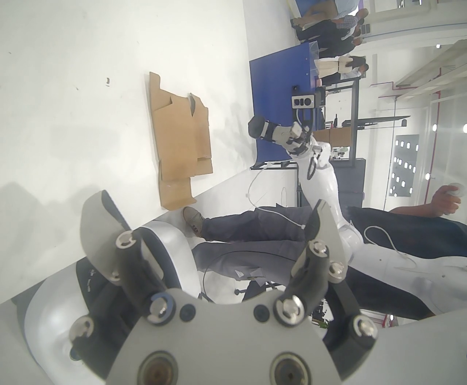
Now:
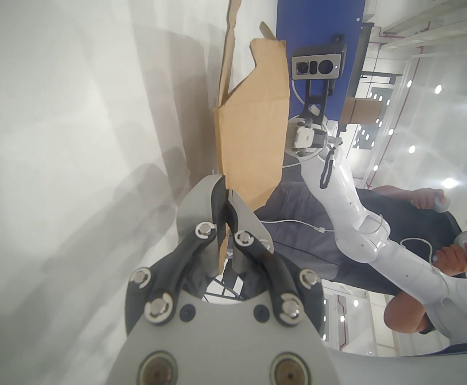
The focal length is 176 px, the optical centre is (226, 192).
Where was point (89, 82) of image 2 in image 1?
[146, 97]
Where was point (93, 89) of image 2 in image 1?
[147, 99]
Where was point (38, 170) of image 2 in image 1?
[131, 112]
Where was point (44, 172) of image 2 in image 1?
[132, 113]
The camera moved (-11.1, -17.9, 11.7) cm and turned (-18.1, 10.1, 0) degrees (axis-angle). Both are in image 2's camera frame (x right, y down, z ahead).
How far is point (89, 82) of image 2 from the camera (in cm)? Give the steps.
Match in image 1: (146, 97)
Lens distortion: too large to triangulate
Depth by eye ≈ 7.1 cm
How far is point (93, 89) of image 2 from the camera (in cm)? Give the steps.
Match in image 1: (147, 99)
Lens distortion: too large to triangulate
Depth by eye ≈ 7.3 cm
